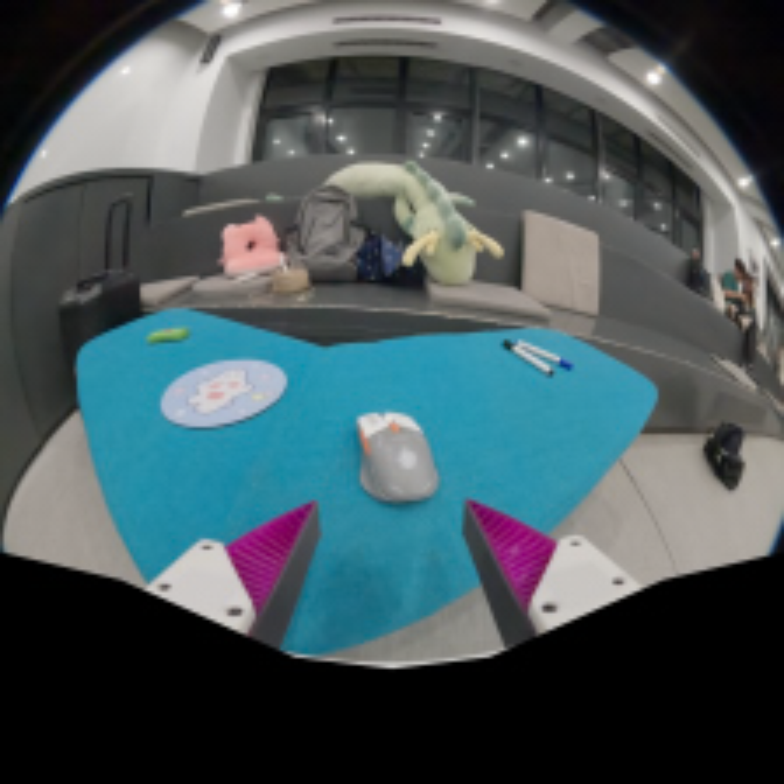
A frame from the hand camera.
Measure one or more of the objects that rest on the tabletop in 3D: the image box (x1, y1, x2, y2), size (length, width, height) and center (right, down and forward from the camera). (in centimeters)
- gray computer mouse: [357, 413, 438, 504]; [9.2, 6.6, 3.8]; [0.4, 6.3, 28.5] cm

